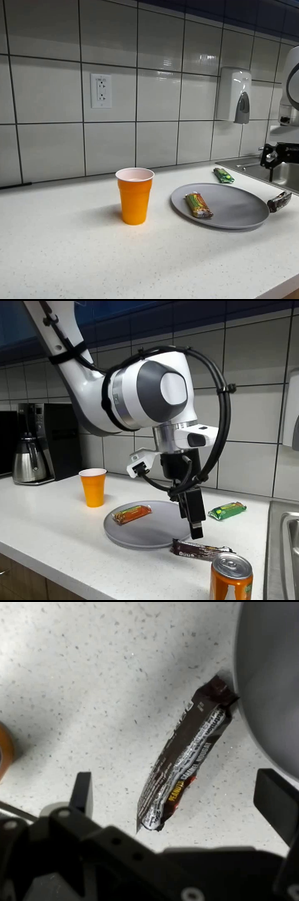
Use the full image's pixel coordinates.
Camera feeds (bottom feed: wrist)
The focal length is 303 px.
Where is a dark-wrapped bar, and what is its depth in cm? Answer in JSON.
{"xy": [186, 756], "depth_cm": 21.4}
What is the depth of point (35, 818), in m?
0.28
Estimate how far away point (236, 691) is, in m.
0.20
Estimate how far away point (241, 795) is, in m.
0.26
